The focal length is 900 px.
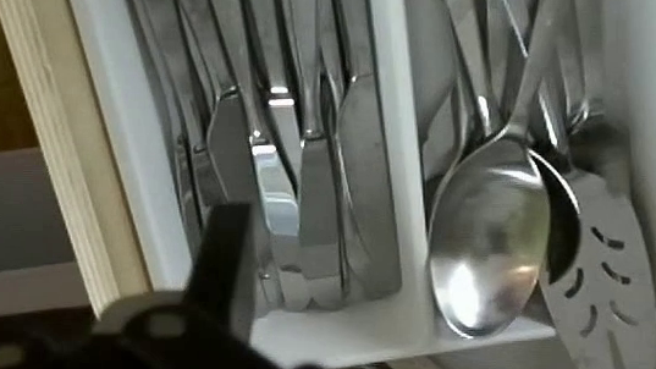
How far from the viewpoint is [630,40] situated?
1.277 feet

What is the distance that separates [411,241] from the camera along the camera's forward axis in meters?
0.410

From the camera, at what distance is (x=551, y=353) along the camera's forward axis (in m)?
0.491

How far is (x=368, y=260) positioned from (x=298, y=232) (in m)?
0.039

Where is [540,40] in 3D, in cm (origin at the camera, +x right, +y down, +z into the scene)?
(9.1, -6.1, 38.0)

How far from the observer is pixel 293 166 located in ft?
1.353

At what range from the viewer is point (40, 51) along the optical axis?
0.302 m

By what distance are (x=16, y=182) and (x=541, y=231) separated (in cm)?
84.3

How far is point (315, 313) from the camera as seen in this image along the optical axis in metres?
0.462

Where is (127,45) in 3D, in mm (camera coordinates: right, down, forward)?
(-83, -57, 367)

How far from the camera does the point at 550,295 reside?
0.427 m

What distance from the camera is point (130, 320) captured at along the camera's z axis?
11.8 cm

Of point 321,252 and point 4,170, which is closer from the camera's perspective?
point 321,252

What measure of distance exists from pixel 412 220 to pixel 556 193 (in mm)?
69

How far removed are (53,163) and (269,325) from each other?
176 mm

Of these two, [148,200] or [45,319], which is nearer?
[148,200]

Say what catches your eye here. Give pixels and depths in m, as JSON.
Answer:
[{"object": "big spoon", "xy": [486, 232], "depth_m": 0.404}, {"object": "slotted server", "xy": [610, 296], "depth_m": 0.427}]

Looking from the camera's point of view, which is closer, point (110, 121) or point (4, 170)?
point (110, 121)
